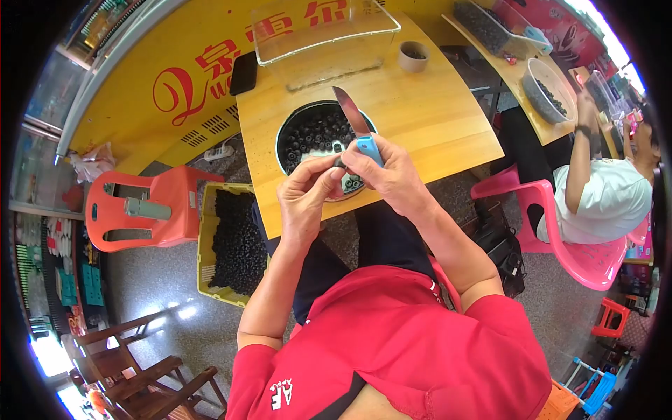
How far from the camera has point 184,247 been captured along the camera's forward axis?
3.306ft

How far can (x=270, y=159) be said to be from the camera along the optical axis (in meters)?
0.446

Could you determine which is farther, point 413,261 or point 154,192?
point 154,192

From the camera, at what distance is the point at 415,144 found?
1.413 feet

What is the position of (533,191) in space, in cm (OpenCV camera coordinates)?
(62.2, -8.5, 47.0)

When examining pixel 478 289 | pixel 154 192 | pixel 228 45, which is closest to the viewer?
pixel 478 289

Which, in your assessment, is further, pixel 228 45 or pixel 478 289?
pixel 228 45

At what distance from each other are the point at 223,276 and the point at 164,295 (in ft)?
2.235

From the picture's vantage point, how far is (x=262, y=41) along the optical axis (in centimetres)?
44.6

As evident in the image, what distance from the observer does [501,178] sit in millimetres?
677

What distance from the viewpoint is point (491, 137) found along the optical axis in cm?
41.0

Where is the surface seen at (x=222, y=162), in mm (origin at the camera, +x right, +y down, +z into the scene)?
(-636, -304, 1026)

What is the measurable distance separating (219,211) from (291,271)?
0.726 meters

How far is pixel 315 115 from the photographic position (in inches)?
16.58

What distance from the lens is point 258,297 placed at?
12.30 inches

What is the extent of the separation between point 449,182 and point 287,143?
816 millimetres

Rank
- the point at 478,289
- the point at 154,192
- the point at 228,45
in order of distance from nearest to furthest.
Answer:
1. the point at 478,289
2. the point at 228,45
3. the point at 154,192

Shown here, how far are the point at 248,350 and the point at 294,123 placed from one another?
1.458 ft

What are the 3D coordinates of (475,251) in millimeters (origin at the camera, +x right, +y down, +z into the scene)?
(214, 52, 287)

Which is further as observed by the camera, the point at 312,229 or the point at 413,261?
the point at 413,261

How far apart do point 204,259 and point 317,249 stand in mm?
608

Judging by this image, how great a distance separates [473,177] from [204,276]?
135.1cm

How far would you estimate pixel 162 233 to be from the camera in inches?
27.57
